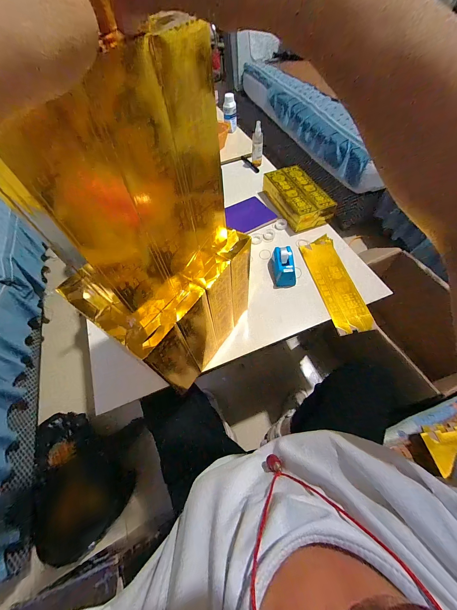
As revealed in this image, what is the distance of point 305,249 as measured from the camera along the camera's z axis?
0.736m

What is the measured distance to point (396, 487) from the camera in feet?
0.588

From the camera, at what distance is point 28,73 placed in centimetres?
9.4

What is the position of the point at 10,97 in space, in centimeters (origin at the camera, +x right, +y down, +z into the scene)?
(-8.6, -8.1, 9.3)

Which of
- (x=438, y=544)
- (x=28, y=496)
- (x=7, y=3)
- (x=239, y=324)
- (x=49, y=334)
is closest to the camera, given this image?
(x=7, y=3)

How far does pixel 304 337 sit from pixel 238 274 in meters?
0.751

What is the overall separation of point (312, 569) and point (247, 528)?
0.181 ft

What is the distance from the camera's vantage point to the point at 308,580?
144mm

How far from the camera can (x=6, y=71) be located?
0.290 ft

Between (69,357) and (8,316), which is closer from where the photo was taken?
(8,316)

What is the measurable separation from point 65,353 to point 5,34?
1.467 m

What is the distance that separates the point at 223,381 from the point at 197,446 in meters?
0.475

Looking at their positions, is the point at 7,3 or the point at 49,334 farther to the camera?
the point at 49,334

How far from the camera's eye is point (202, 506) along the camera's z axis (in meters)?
0.233

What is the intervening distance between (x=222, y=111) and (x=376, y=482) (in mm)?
1386

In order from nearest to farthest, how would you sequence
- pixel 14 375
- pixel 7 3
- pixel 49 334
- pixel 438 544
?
pixel 7 3 → pixel 438 544 → pixel 14 375 → pixel 49 334

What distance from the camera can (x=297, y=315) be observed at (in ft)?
2.101

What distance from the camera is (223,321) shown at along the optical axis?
521mm

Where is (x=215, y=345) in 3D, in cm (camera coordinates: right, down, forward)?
(-2.9, 9.4, 55.5)

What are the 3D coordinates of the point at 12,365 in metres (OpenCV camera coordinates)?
(-0.813, 0.229, 0.895)

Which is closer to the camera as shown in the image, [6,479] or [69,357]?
[6,479]

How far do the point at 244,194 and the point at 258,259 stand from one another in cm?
33.8

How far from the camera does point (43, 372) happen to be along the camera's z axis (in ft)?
3.901
